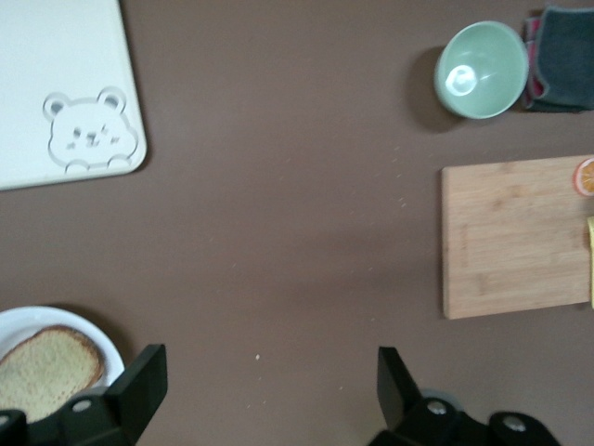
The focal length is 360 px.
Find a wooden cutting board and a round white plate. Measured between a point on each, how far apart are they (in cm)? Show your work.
Wooden cutting board: pixel (516, 241), depth ~ 55.1 cm
Round white plate: pixel (21, 322), depth ~ 48.8 cm
Offset across the image ~ 72.5 cm
Depth offset = 55.1 - 48.8 = 6.3 cm
Straight-line distance = sqrt(offset across the image**2 + depth offset**2) = sqrt(72.5**2 + 6.3**2) = 72.8 cm
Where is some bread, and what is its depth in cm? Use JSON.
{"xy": [54, 364], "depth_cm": 47.7}
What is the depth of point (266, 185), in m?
0.514
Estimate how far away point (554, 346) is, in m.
0.605
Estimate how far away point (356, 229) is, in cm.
53.8
